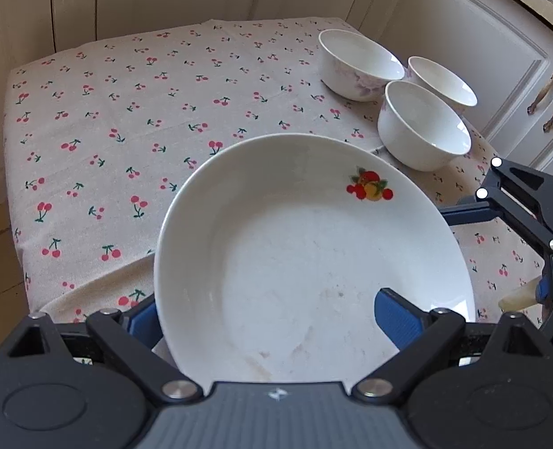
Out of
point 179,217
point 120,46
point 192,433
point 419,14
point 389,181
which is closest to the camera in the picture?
point 192,433

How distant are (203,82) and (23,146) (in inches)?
7.64

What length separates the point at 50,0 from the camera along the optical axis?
0.375 metres

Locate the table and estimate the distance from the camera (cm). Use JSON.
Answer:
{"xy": [124, 114], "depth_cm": 26.9}

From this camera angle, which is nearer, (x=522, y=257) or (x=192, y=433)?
(x=192, y=433)

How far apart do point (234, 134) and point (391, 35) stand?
2.664ft

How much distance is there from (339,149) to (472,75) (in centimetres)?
77.4

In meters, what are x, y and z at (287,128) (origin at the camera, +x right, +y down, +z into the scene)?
(0.010, -0.093, 0.314)

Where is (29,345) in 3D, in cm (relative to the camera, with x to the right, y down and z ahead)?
(-7.2, 3.6, 7.3)

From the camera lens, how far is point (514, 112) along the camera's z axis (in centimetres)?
65.1

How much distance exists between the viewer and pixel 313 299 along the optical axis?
0.174 metres

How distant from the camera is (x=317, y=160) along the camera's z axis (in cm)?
19.8

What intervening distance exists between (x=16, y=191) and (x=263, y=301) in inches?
8.31

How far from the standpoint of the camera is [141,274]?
7.85 inches

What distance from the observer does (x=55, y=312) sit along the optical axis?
0.168m

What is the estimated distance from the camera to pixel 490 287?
0.269 meters

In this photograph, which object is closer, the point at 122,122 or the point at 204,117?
the point at 122,122

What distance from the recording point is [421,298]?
0.188 metres
